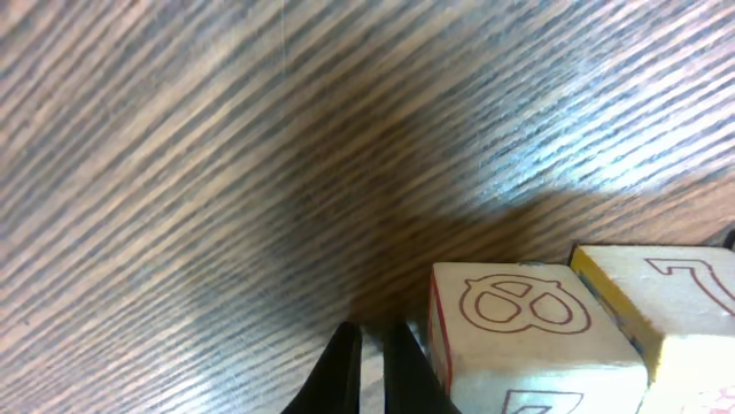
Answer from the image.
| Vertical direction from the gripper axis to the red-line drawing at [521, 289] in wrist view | up |
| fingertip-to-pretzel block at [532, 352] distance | 0.045 metres |
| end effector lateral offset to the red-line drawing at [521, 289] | right by 0.032 metres |
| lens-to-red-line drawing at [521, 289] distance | 0.075 metres |
